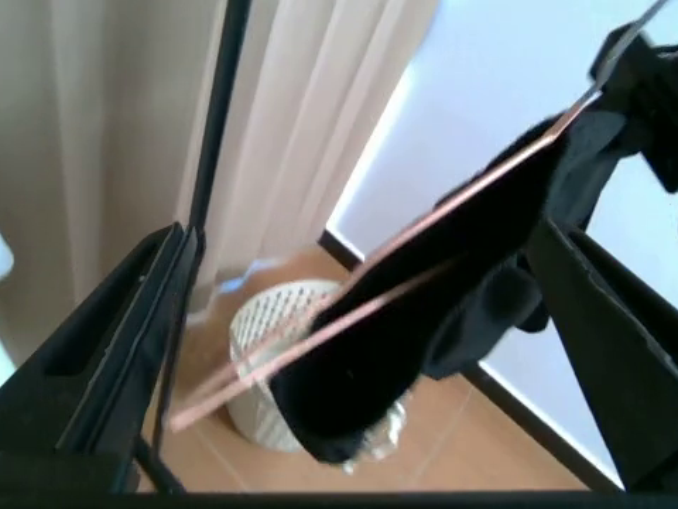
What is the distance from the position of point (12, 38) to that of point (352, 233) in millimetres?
1327

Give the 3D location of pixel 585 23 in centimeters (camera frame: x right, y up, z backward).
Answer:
(56.1, 52.8, -106.0)

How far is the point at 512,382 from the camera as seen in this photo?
1539 mm

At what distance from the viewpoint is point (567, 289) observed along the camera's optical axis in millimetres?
143

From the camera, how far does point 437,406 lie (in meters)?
1.555

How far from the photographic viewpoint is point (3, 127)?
0.536 metres

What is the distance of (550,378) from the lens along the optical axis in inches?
56.97

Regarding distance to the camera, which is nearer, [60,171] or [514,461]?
[60,171]

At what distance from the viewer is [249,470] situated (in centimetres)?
122.0

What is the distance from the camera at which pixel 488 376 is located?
158.9 cm

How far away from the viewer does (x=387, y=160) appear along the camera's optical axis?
1506 millimetres

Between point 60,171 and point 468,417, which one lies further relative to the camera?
point 468,417

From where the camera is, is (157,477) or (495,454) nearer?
(157,477)

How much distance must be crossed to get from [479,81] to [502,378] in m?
0.948

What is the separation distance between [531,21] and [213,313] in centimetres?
121.1

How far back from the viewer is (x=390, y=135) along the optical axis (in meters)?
1.465

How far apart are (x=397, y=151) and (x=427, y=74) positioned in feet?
0.825

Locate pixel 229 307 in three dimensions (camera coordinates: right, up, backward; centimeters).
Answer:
(-36.5, -17.4, -151.9)

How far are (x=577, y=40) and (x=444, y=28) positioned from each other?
336 mm

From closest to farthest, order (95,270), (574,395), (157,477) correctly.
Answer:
(95,270) → (157,477) → (574,395)

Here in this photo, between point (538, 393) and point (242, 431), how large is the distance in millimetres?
940

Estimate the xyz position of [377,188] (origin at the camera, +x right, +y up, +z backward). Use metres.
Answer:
(0.128, 0.224, -1.571)

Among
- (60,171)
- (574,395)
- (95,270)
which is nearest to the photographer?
(60,171)
